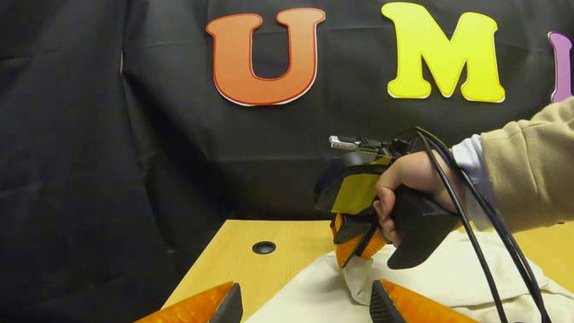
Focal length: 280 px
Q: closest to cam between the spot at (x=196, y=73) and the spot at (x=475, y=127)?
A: the spot at (x=475, y=127)
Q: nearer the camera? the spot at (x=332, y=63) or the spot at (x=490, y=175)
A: the spot at (x=490, y=175)
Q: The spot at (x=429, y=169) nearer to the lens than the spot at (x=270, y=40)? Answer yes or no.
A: yes
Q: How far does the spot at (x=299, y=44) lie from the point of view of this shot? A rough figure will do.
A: around 608 mm
